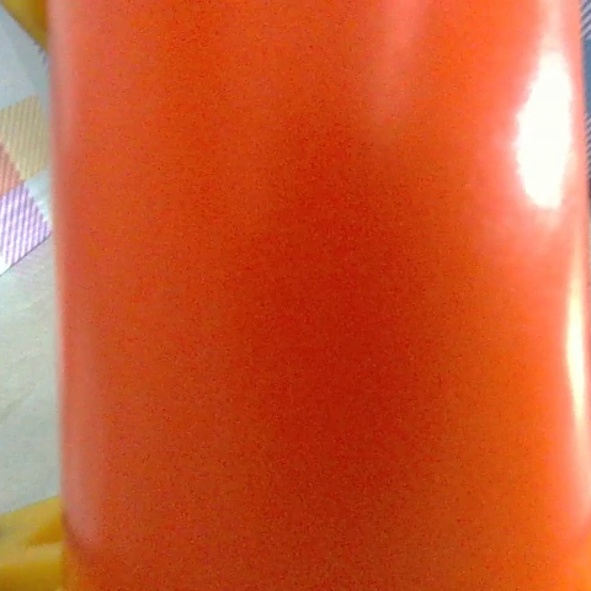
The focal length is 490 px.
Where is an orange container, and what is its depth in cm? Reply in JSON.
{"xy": [323, 197], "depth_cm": 4.7}
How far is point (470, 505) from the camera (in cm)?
4.8
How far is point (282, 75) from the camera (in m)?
0.05
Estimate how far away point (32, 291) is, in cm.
57.2
